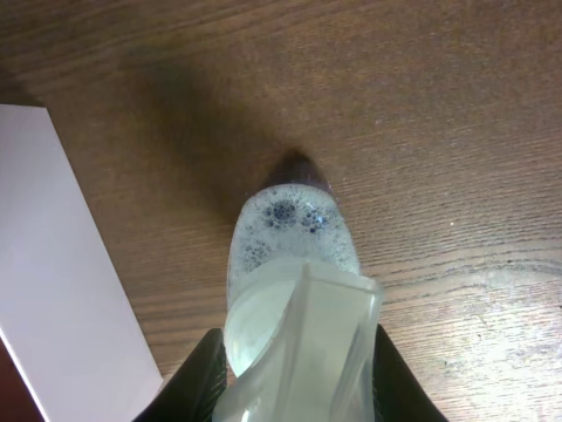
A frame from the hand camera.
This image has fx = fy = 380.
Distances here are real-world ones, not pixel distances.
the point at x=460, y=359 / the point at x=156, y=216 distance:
8.3 inches.
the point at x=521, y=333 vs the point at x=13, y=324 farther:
The point at x=521, y=333.
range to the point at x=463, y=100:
8.1 inches.
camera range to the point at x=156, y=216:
9.1 inches.
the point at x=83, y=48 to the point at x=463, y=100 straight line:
8.4 inches.
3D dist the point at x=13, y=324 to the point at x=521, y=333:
10.8 inches.
